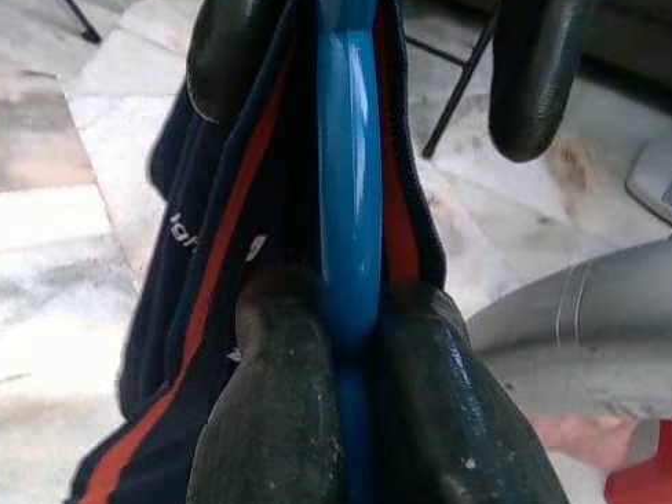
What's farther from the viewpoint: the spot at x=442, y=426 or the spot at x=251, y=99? Comparing how far the spot at x=442, y=426 and the spot at x=251, y=99 are from the camera, the farther is the spot at x=251, y=99.
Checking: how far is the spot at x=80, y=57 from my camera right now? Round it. In this image, the depth of the spot at x=80, y=57 is roughly 45 in.
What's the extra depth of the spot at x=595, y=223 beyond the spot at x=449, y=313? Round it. The depth gap between the spot at x=449, y=313 and the farther spot at x=595, y=223 is 44 in.
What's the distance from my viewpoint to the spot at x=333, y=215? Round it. The picture puts the spot at x=333, y=215 at a depth of 3 in.
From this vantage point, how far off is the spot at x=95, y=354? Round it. The camera's distance to the spot at x=95, y=354 comes out to 32 in.
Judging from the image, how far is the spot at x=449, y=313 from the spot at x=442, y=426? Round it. Going straight from the spot at x=449, y=313 to the spot at x=442, y=426 covers 1 in.
